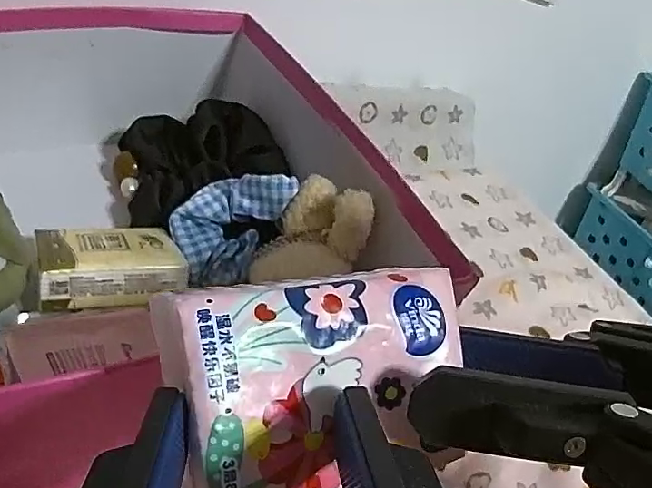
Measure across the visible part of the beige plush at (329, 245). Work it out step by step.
Physical size ~ 4.2 cm
Edges: (281, 224), (358, 258)
Apparent size = sqrt((358 - 281)**2 + (258 - 224)**2) = 84 px
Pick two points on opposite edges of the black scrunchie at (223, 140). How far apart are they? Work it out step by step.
Physical size ~ 8.5 cm
Edges: (137, 180), (265, 123)
Apparent size = sqrt((265 - 137)**2 + (180 - 123)**2) = 140 px
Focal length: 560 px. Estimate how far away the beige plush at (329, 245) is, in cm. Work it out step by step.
Distance = focal length * physical size / apparent size = 560 * 4.2 / 84 = 28.0 cm
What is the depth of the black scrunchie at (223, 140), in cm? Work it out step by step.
Distance = focal length * physical size / apparent size = 560 * 8.5 / 140 = 34.0 cm
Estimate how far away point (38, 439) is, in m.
0.16
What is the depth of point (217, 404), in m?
0.11
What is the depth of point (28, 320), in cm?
24.1
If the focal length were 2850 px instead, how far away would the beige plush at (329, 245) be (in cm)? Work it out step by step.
Distance = focal length * physical size / apparent size = 2850 * 4.2 / 84 = 142.5 cm
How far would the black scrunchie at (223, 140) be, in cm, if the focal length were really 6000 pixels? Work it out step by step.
Distance = focal length * physical size / apparent size = 6000 * 8.5 / 140 = 364.3 cm
